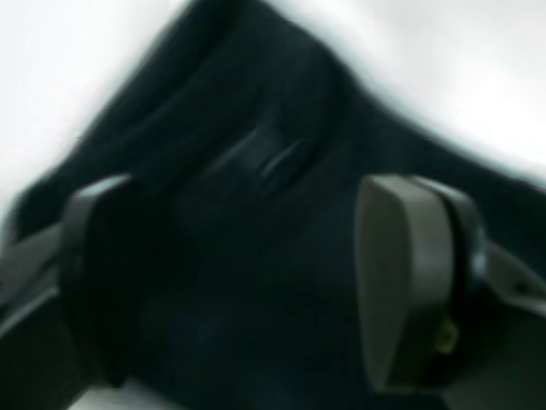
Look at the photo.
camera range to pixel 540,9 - 28.9 cm
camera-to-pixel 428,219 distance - 8.4 cm
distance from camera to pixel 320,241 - 21.3 cm
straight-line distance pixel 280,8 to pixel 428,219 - 21.3 cm
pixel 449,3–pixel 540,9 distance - 5.5 cm
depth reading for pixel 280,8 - 26.8 cm
